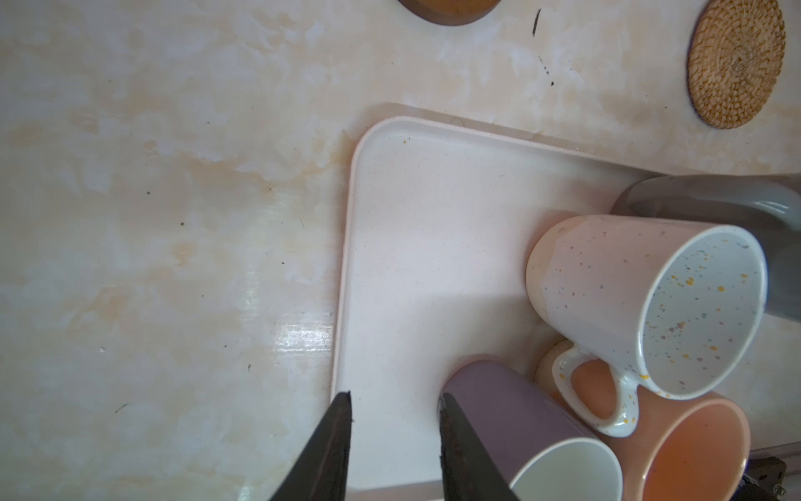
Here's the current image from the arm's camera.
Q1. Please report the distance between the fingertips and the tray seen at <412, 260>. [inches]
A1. About 4.6 in straight-line.

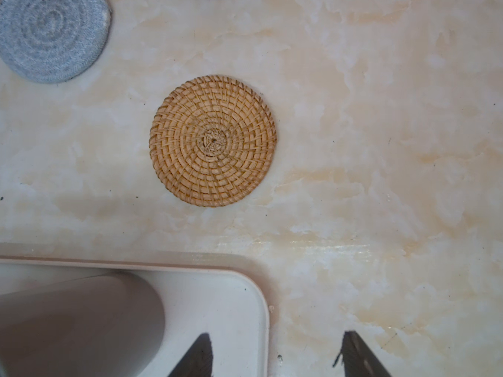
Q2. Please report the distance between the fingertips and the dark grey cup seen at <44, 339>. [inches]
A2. About 3.9 in straight-line.

